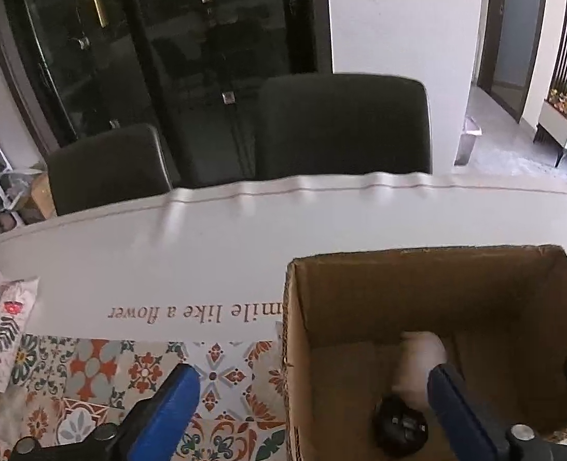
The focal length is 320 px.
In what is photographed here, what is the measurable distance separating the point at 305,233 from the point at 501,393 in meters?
0.33

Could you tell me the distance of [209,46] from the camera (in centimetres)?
119.7

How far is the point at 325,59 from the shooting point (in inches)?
44.30

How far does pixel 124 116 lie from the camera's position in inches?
57.43

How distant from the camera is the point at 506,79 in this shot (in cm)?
254.1

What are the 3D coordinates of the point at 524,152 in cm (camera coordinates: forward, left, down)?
(182.8, -174.6, -66.2)

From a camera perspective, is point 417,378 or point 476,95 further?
point 476,95

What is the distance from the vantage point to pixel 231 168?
164.8 centimetres

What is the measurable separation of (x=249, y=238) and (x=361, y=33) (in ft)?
3.36

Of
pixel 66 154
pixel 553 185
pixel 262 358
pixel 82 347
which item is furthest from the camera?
pixel 66 154

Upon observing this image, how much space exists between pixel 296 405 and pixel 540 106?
2773mm

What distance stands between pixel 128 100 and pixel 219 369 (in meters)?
1.53

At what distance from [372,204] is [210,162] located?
1298mm

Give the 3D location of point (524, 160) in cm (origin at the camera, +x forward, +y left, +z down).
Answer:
(175.9, -167.4, -57.7)

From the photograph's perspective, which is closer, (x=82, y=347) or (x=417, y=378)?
(x=417, y=378)

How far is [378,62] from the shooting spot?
111.5 cm

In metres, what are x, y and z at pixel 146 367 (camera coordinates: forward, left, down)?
(0.337, 0.172, 0.159)

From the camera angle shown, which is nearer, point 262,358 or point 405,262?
point 405,262

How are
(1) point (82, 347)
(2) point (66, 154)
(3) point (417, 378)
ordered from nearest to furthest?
(3) point (417, 378), (1) point (82, 347), (2) point (66, 154)

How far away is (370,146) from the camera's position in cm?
65.0

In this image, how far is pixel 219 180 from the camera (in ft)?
5.58

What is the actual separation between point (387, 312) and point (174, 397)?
0.22 meters

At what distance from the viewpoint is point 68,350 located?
1.206 feet
